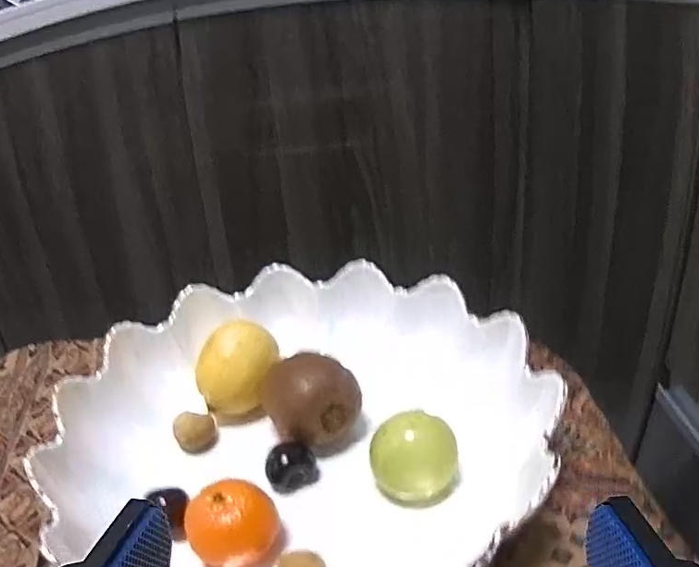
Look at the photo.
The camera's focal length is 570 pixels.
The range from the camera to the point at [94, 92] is 668 millimetres.
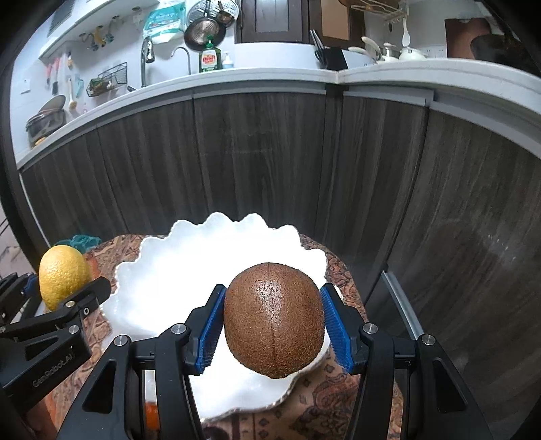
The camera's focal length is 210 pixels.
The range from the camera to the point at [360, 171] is 467 millimetres.
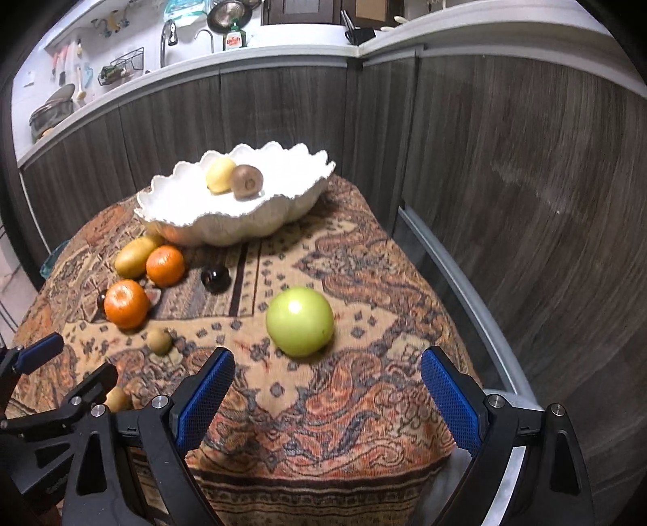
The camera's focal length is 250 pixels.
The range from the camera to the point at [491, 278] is 262 millimetres.
